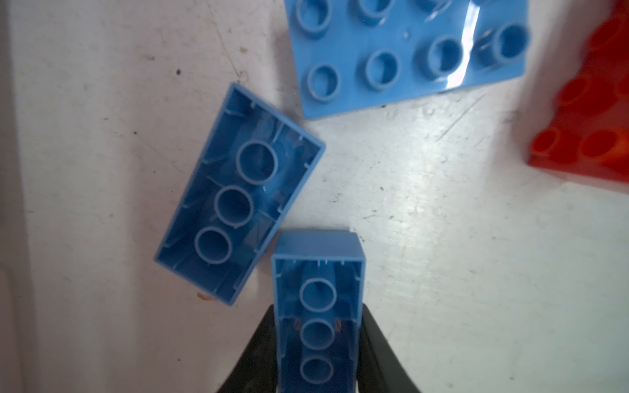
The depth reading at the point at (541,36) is 7.5 cm.
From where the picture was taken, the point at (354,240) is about 8.4 cm away.
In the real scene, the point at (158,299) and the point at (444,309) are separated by 13.9 cm, point to point.
